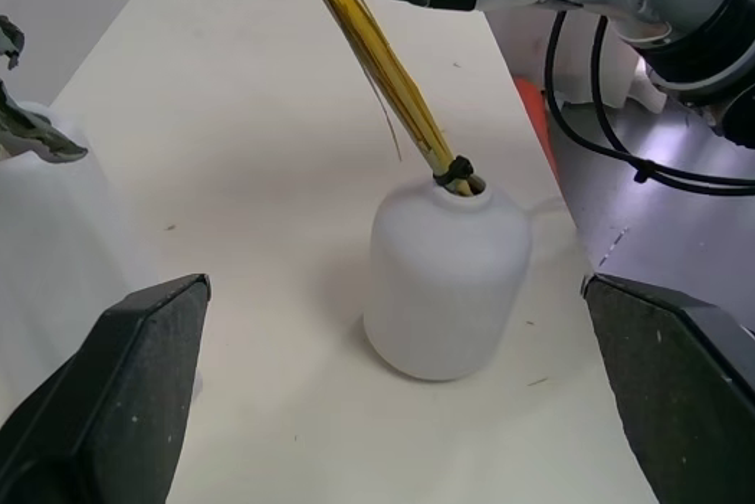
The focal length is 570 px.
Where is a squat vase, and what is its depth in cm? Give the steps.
Position in the image: (445, 282)
Endpoints: (368, 271), (519, 292)
Size in the image = √((519 - 368)² + (292 - 271)²) = 152 px
Actual size ≈ 6.4 cm
Distance = focal length · actual size / size in the image = 570 · 6.4 / 152 = 24.0 cm
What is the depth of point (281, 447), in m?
0.245
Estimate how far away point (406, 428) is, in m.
0.250
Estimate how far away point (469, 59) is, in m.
0.504
